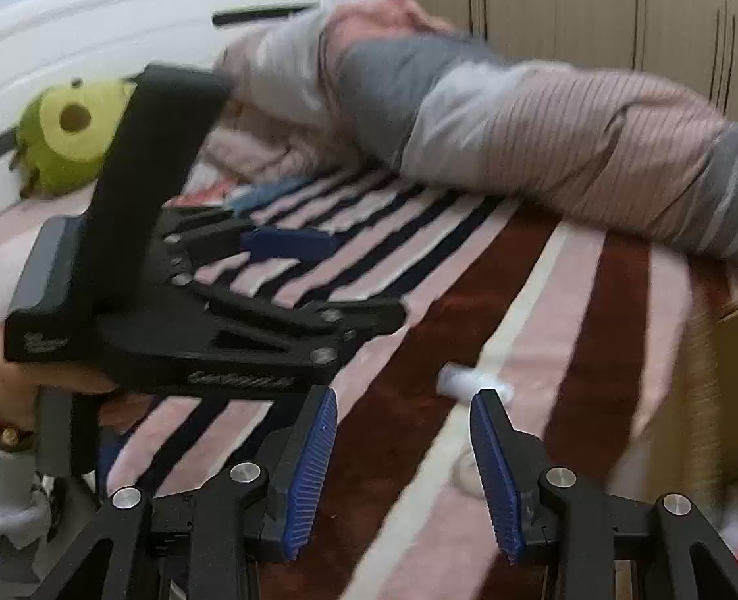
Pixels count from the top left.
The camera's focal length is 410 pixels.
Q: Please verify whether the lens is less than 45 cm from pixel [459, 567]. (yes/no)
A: yes
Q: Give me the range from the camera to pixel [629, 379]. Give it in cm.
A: Pixel [629, 379] is at a depth of 30.6 cm.
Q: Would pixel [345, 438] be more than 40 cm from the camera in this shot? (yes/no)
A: no
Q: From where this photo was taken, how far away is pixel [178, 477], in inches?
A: The depth of pixel [178, 477] is 11.6 in.
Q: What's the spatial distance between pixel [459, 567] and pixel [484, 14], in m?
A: Going straight from pixel [459, 567] to pixel [484, 14] covers 2.270 m.
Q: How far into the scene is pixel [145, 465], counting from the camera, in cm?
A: The depth of pixel [145, 465] is 30.8 cm.
